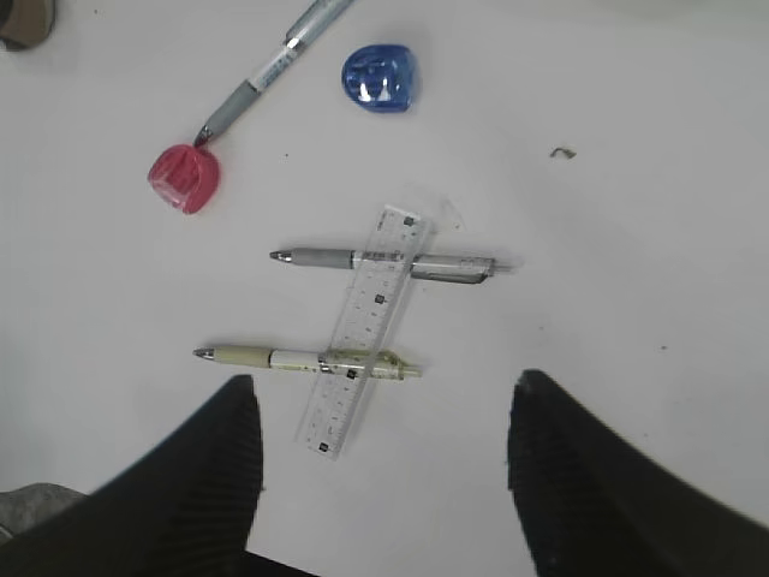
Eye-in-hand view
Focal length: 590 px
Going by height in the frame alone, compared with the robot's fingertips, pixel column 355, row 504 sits lower.
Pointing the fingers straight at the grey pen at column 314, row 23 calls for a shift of 3.5 centimetres left and 5.8 centimetres up.
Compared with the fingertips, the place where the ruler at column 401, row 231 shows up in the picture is higher.
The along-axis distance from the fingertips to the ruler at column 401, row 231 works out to 22.4 centimetres.
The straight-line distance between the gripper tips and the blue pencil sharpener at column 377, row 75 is 25.7 centimetres.
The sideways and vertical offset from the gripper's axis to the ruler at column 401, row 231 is 1.6 centimetres right and 5.2 centimetres down.
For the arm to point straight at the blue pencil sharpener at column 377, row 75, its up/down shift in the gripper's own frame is 3.2 centimetres up.
